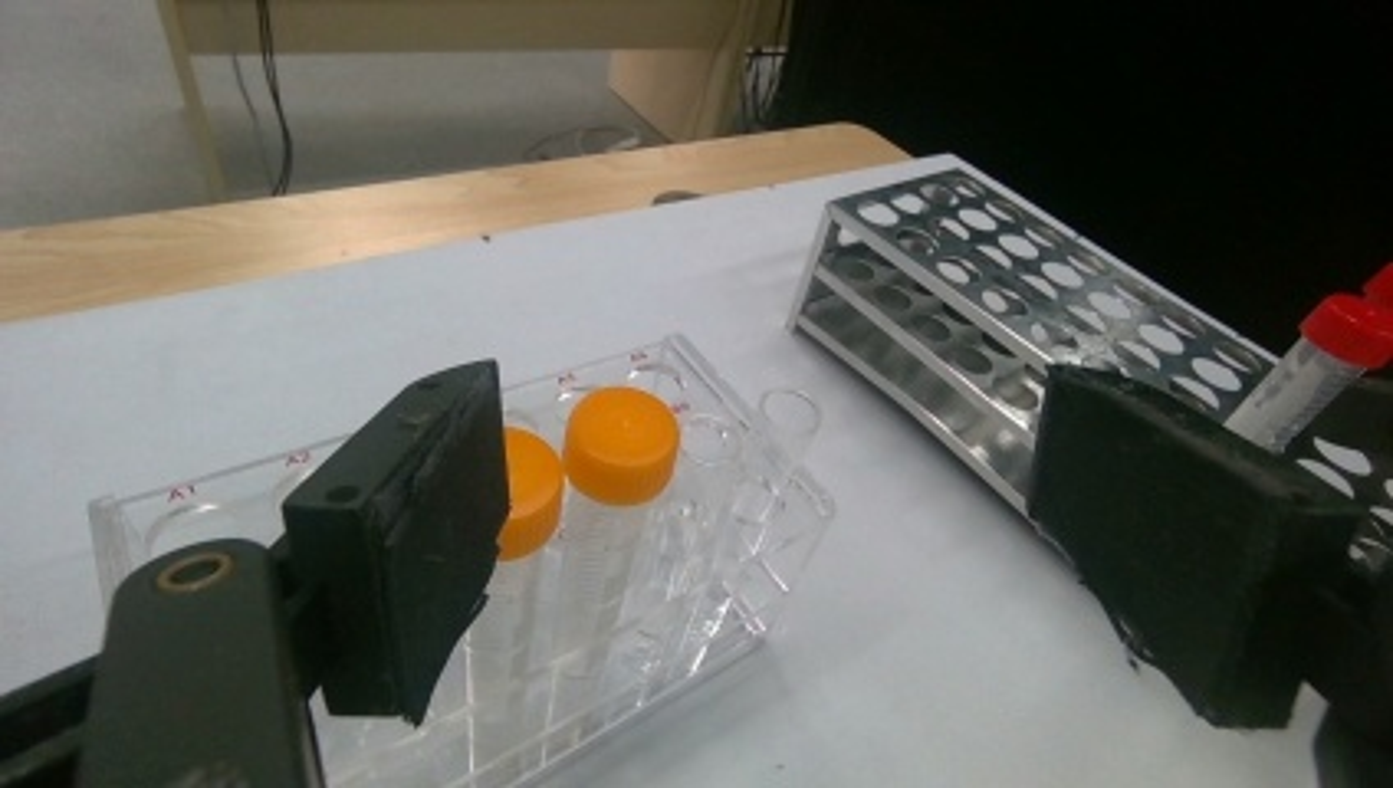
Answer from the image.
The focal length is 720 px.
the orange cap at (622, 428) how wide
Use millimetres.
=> ~20 mm
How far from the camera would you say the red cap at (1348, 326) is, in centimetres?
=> ~19.2 cm
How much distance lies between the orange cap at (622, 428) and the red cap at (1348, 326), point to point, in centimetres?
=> ~20.2 cm
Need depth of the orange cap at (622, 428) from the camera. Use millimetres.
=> ~130 mm
